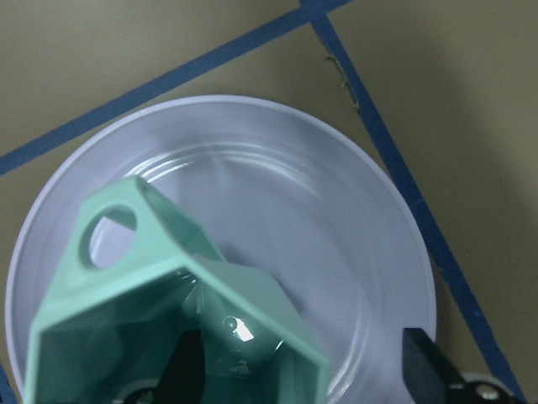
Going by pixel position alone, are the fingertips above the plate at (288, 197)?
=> No.
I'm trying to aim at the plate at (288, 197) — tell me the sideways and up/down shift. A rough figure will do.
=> Translate 0.00 meters left and 0.06 meters up.
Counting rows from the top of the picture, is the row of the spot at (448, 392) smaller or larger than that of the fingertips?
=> The row number is larger for the spot at (448, 392).
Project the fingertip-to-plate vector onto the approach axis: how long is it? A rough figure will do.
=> Around 0.05 meters forward.
